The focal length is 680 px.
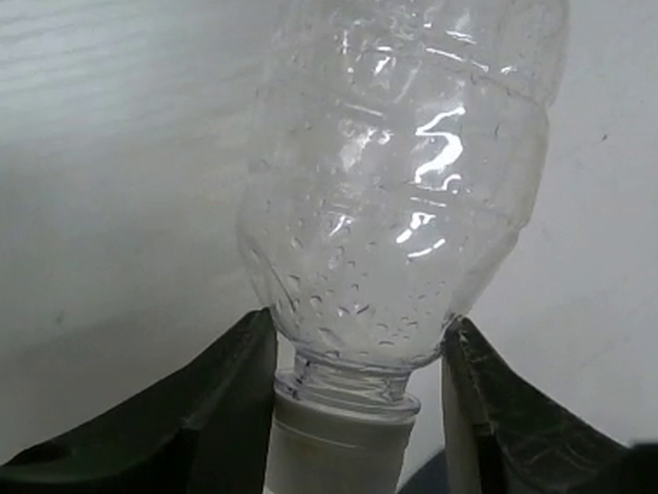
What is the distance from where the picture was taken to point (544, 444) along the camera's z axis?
7.5 cm

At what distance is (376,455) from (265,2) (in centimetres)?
13.9

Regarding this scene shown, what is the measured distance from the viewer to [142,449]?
77mm

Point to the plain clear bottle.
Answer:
[406,163]

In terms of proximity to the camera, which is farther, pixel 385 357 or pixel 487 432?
pixel 385 357

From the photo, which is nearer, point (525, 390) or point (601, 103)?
point (525, 390)

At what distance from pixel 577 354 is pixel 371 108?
0.698ft

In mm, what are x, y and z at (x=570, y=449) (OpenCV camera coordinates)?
(27, 22, 73)

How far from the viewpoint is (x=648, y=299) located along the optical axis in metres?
0.325

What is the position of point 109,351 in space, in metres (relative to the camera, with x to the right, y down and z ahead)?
(-0.063, 0.030, 0.201)

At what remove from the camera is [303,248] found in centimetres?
13.7

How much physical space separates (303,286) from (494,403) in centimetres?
5.5

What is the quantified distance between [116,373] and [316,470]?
95 mm

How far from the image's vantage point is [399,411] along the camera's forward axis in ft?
0.430

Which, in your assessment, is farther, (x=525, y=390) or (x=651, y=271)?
(x=651, y=271)

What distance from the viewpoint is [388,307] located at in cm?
13.4

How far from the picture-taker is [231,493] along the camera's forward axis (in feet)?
0.333

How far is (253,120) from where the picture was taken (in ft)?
0.689
